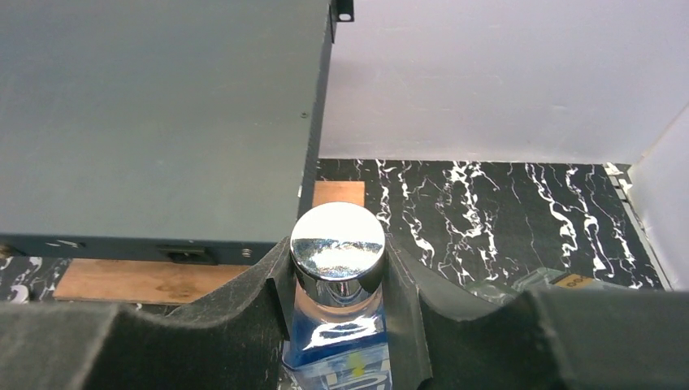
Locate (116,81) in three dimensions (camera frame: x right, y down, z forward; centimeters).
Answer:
(-18.4, -9.4, 28.1)

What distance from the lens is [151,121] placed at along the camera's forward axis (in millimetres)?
254

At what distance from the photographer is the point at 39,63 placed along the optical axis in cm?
29.9

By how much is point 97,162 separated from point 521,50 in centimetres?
50.6

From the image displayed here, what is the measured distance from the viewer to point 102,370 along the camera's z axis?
0.032 metres

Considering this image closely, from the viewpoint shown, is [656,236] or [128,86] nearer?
[128,86]

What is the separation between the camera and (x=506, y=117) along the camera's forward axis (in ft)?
1.858

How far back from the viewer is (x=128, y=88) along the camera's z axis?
275 millimetres

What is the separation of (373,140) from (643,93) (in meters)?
0.402

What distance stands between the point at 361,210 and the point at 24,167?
0.822 ft

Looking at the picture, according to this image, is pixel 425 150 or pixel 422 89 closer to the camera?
pixel 422 89

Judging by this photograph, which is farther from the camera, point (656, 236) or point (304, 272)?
point (656, 236)

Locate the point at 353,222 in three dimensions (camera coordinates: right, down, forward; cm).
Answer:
(0.3, 0.8, 12.6)

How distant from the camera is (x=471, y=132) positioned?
0.595 meters

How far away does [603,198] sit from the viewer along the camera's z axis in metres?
0.564

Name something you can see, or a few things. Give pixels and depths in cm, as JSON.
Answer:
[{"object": "shiny chrome cap", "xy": [338, 243], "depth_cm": 12.1}]

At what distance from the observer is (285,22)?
1.016ft

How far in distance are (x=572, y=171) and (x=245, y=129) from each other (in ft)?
1.907
